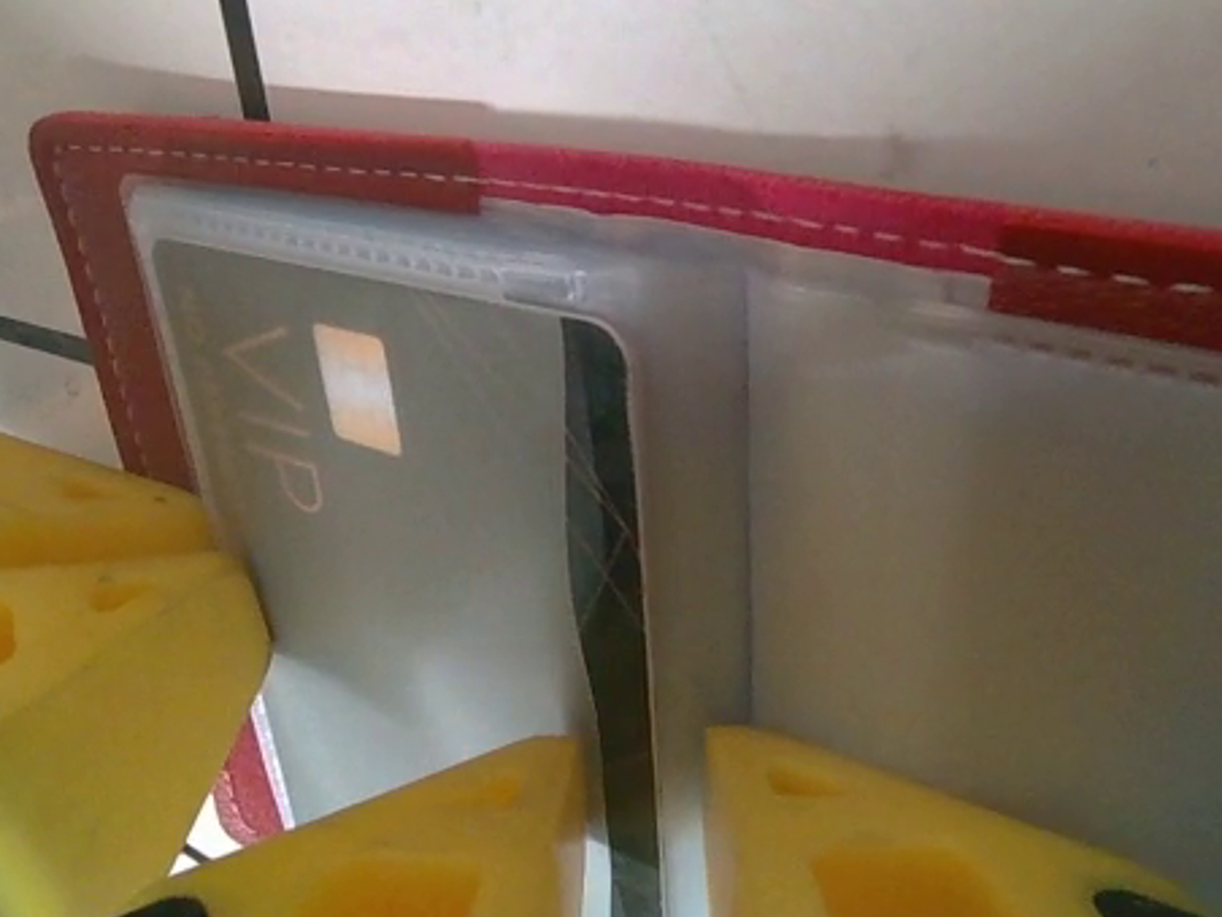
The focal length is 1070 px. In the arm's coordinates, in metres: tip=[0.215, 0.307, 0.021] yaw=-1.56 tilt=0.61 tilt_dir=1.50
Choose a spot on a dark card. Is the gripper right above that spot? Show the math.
Dark card: pixel (606, 545)
Going straight down, the gripper lands at: (641, 787)
Gap right in the image ~ -0.003 m
Gap up in the image ~ 0.024 m
Image right, in the arm's axes = (cos(yaw), sin(yaw)) = (cos(-1.56), sin(-1.56)) = (0.011, -1.000)
Image up, in the arm's axes = (-sin(yaw), cos(yaw)) = (1.000, 0.011)
Move = gap right * image right + gap up * image up = -0.003 * (0.011, -1.000) + 0.024 * (1.000, 0.011) = (0.024, 0.003) m
Goal = tip + move = (0.215, 0.307) + (0.024, 0.003) = (0.239, 0.310) m
Length of the move = sqrt(0.024**2 + 0.003**2) = 0.024 m
Lined up (within 0.02 m)? 0.024 >= 0.02, so no
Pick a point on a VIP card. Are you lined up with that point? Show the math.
VIP card: pixel (393, 515)
Going straight down, the gripper lands at: (641, 787)
Gap right in the image ~ -0.028 m
Gap up in the image ~ 0.019 m
Image right, in the arm's axes = (cos(yaw), sin(yaw)) = (cos(-1.56), sin(-1.56)) = (0.011, -1.000)
Image up, in the arm's axes = (-sin(yaw), cos(yaw)) = (1.000, 0.011)
Move = gap right * image right + gap up * image up = -0.028 * (0.011, -1.000) + 0.019 * (1.000, 0.011) = (0.019, 0.028) m
Goal = tip + move = (0.215, 0.307) + (0.019, 0.028) = (0.234, 0.335) m
Length of the move = sqrt(0.019**2 + 0.028**2) = 0.034 m
Lined up (within 0.02 m)? 0.034 >= 0.02, so no
